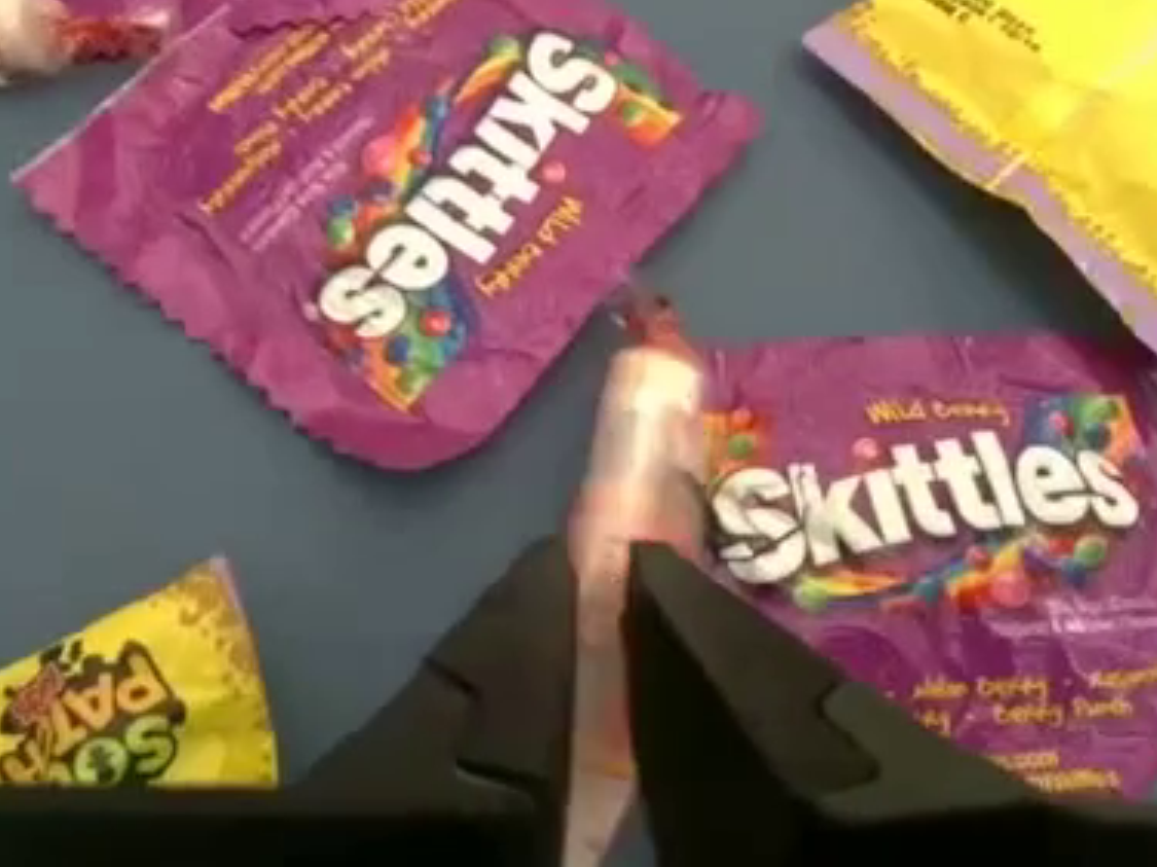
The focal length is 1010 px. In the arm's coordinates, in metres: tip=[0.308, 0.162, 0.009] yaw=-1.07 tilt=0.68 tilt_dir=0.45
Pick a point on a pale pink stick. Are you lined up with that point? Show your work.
Pale pink stick: at (634, 445)
Spot straight below the gripper: (589, 596)
Error right in the picture ≈ 0.005 m
Error up in the picture ≈ 0.018 m
Picture right, in the arm's axes = (cos(yaw), sin(yaw)) = (cos(-1.07), sin(-1.07)) = (0.480, -0.877)
Picture up, in the arm's axes = (-sin(yaw), cos(yaw)) = (0.877, 0.480)
Move = error right × picture right + error up × picture up = 0.005 × (0.480, -0.877) + 0.018 × (0.877, 0.480) = (0.018, 0.004) m
New position = tip + move = (0.308, 0.162) + (0.018, 0.004) = (0.326, 0.166) m
Distance to move = √(0.018² + 0.004²) = 0.018 m
Lined up (within 0.02 m)? 0.018 < 0.02, so yes
